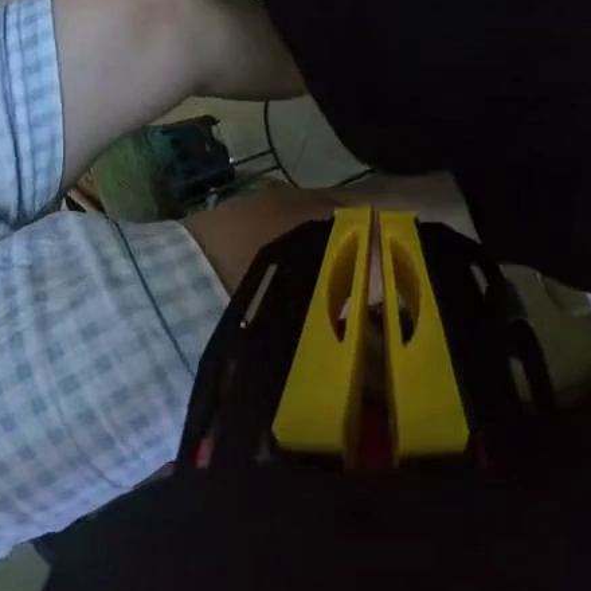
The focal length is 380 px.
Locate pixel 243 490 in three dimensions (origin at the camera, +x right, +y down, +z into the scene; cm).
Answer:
(-0.9, 3.0, 5.6)

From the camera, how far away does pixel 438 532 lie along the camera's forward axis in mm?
46

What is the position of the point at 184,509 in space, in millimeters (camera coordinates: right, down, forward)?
(-18, 33, 55)

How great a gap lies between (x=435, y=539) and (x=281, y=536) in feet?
0.069

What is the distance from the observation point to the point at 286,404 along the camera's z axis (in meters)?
0.070

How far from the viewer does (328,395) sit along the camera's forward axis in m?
0.071

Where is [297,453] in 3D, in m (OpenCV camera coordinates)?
(-0.001, 0.028, 0.066)

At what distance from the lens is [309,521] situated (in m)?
0.051

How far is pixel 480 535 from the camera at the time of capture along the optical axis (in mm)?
44

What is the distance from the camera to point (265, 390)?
74 millimetres

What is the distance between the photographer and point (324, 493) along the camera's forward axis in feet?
0.175

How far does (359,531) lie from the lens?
0.158 feet

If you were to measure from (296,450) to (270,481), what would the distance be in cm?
1.1

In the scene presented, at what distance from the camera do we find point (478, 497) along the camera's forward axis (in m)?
0.048
